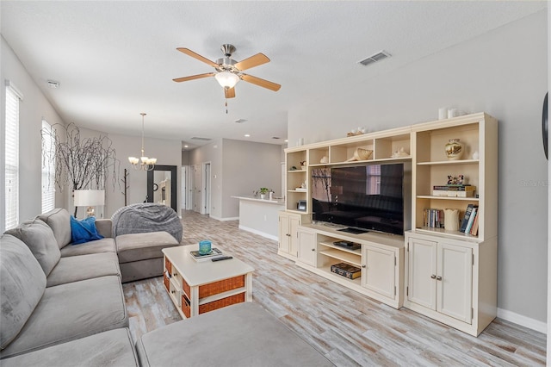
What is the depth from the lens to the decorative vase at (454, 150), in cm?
252.9
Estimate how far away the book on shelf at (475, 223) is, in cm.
235.9
